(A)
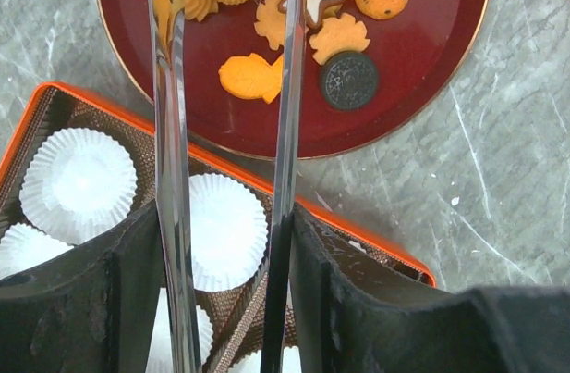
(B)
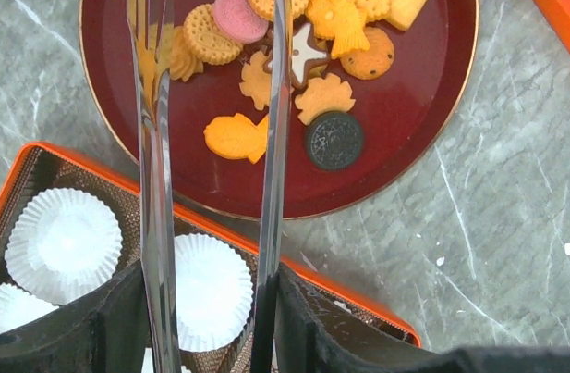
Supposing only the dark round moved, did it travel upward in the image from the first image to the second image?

no

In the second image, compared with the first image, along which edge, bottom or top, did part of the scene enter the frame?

top

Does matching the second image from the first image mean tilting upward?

yes

